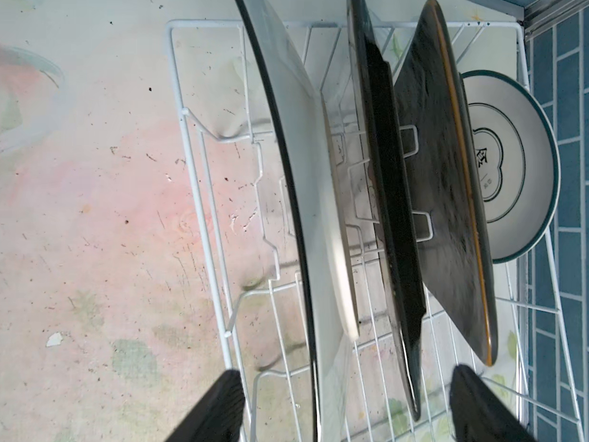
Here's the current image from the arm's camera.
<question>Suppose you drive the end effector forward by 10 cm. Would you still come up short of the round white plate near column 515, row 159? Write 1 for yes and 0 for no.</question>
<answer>1</answer>
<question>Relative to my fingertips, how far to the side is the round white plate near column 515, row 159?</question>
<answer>16.3 cm to the right</answer>
